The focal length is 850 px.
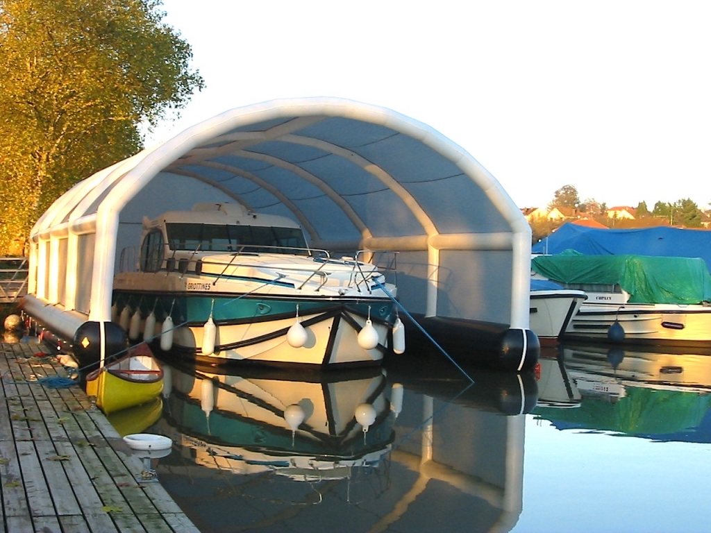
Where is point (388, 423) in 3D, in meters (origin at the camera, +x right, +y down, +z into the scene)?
(0.39, 1.87, 10.10)

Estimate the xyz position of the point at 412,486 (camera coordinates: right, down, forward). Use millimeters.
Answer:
(497, 1906, 7355)

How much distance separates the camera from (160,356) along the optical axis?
52.4ft

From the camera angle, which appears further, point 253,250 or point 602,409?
point 253,250

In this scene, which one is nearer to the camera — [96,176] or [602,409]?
[602,409]

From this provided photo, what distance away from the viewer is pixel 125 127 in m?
26.1

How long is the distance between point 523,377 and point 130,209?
39.0ft

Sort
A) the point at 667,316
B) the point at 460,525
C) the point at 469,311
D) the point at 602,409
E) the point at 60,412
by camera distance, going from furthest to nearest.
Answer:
the point at 667,316 > the point at 469,311 > the point at 602,409 > the point at 60,412 > the point at 460,525

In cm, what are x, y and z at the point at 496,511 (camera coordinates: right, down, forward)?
(111, 193, 668)

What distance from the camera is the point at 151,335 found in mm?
15398

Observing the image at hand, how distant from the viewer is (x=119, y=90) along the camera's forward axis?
24266mm

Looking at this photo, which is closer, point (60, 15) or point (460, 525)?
point (460, 525)

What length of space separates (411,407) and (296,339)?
2.24 m

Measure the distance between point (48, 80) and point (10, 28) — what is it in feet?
5.53

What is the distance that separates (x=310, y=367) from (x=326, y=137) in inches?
171

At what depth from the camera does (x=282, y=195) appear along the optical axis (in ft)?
69.4

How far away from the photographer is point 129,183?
39.0 ft

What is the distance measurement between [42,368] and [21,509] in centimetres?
708

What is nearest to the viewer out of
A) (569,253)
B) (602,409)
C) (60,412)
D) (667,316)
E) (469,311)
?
(60,412)

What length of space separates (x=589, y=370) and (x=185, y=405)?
8.46 metres

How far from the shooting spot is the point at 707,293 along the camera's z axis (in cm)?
2095

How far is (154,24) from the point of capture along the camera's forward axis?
86.8 feet

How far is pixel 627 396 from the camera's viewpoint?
12773 millimetres
